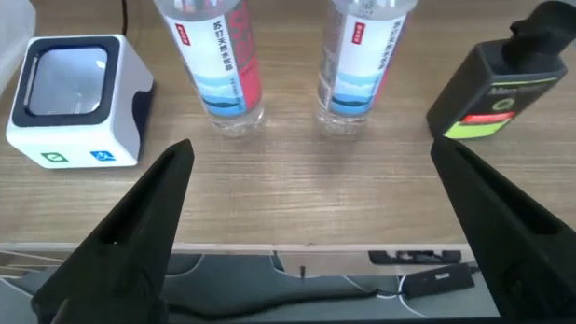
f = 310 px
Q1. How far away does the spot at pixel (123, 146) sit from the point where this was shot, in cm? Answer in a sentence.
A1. The depth is 28.3 centimetres.

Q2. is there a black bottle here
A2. yes

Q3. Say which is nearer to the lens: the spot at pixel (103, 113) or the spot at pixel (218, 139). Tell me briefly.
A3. Looks like the spot at pixel (103, 113).

